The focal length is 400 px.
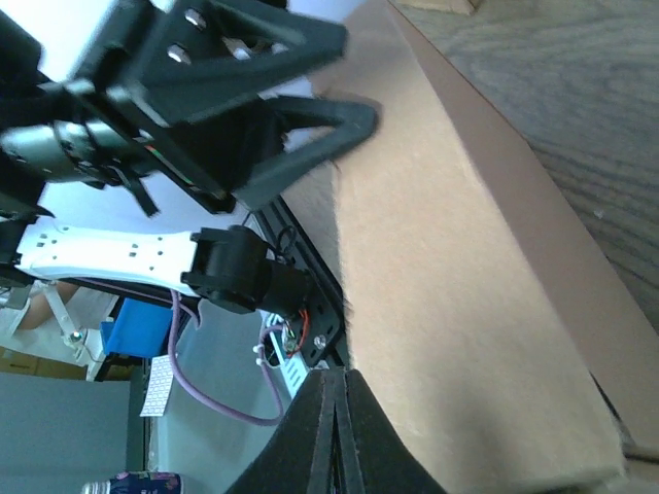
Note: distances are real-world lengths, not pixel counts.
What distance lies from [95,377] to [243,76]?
4.840 feet

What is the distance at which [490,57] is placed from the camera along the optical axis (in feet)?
1.330

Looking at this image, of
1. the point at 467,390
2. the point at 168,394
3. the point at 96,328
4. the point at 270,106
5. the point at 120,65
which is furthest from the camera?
the point at 96,328

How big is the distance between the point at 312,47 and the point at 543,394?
13.6 centimetres

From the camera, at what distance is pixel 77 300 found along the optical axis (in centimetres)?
133.1

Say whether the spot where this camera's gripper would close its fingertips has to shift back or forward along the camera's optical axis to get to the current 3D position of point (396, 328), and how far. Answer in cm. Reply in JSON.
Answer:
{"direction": "forward", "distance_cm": 3.5}

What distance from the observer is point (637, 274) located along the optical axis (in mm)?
244

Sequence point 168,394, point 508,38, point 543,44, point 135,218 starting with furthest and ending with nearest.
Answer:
point 168,394, point 135,218, point 508,38, point 543,44

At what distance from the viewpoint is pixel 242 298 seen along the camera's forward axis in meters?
0.440

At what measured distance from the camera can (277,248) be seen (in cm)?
60.7

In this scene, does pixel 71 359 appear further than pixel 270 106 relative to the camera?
Yes

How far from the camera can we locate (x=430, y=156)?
0.149m

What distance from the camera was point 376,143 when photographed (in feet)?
0.587

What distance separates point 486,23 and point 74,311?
1.425 m

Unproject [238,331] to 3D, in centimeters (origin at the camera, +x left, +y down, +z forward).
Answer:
(14.3, 13.7, 64.6)

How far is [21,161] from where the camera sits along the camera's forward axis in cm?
23.2

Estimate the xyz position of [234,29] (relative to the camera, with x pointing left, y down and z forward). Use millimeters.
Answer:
(41, -96, 175)

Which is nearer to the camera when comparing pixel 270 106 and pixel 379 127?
pixel 379 127

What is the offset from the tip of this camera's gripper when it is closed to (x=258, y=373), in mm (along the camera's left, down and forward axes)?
(96, 140, 459)

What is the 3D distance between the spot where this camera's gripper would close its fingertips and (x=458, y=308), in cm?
4.5

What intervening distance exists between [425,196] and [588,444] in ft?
0.283

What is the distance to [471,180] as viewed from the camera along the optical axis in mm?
132

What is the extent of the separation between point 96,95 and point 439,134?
5.28 inches

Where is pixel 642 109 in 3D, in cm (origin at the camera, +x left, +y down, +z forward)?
(-21.7, -9.5, 27.4)

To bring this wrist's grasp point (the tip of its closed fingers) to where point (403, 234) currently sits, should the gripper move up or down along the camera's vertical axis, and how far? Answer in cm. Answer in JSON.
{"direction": "up", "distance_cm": 3.9}

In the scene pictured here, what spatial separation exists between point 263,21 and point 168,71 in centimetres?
4.4

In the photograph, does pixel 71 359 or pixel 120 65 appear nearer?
pixel 120 65
